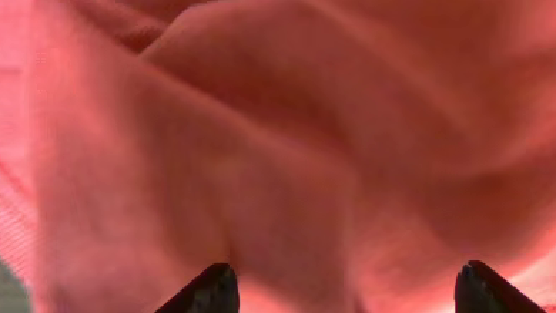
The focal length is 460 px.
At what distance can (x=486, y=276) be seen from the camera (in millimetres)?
80

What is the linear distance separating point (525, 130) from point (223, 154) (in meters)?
0.082

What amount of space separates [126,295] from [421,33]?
0.110 metres

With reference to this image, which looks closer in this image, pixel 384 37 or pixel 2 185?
pixel 384 37

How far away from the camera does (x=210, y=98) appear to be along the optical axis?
12.7 cm

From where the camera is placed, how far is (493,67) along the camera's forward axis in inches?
4.50

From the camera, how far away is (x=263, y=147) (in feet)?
0.416

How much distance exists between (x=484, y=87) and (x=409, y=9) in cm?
2.9

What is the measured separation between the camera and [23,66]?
13.6 cm

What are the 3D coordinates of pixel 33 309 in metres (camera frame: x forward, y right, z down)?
(0.155, -0.072, 0.046)

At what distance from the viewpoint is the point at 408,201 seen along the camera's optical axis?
12.5 centimetres

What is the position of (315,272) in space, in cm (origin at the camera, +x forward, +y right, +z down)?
(13.0, 1.1, 3.2)

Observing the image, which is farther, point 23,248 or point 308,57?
point 23,248

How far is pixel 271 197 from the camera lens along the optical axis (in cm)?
12.9

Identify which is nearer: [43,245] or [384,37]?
[384,37]

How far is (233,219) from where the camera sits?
132 millimetres

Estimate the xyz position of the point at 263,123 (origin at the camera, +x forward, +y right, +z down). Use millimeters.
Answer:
(126, -4, -9)

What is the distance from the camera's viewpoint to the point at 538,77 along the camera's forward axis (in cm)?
11.3

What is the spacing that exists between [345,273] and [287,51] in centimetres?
6.3

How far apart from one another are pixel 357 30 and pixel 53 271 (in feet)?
0.360

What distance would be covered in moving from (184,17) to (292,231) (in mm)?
64
